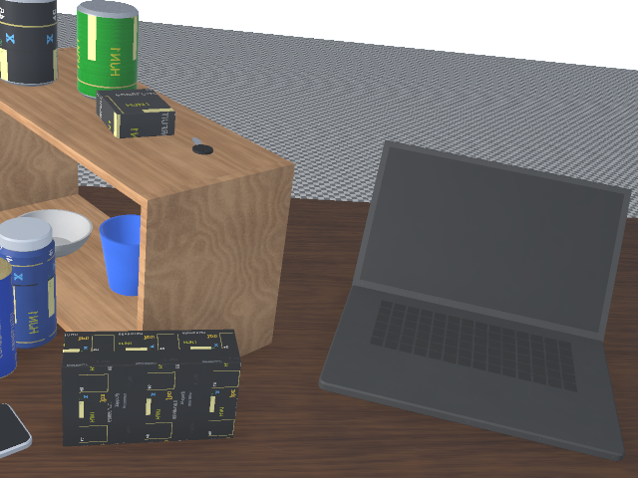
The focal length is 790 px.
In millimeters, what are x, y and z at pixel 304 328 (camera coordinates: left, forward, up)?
(19, 1044, -118)

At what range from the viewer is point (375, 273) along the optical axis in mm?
1136

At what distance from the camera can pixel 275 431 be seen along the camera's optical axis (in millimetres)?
860

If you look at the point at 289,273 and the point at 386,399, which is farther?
the point at 289,273

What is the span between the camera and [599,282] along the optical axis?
1.104 m

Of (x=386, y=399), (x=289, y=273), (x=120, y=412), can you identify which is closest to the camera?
(x=120, y=412)

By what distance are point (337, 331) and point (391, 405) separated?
14.3 centimetres

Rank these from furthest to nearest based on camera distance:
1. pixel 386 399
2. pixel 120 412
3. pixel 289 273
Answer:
pixel 289 273 → pixel 386 399 → pixel 120 412

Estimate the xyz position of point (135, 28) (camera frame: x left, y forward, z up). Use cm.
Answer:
(22.5, 96.7, 25.8)

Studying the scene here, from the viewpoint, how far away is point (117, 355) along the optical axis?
0.778 m

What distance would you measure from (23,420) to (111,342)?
0.439 feet

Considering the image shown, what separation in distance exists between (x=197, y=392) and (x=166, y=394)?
3.1 centimetres

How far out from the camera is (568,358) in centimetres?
104.3

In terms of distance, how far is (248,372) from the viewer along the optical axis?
37.18 inches

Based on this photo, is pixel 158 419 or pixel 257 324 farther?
pixel 257 324

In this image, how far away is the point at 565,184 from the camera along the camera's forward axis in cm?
112.8

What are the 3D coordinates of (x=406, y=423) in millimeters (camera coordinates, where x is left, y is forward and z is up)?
(-100, 901, -211)

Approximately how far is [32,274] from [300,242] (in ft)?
1.565

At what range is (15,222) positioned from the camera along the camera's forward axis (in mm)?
891

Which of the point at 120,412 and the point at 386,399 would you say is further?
the point at 386,399

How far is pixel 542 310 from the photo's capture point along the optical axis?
1.106m

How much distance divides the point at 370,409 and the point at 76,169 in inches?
25.19

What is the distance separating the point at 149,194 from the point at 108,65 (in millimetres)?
272
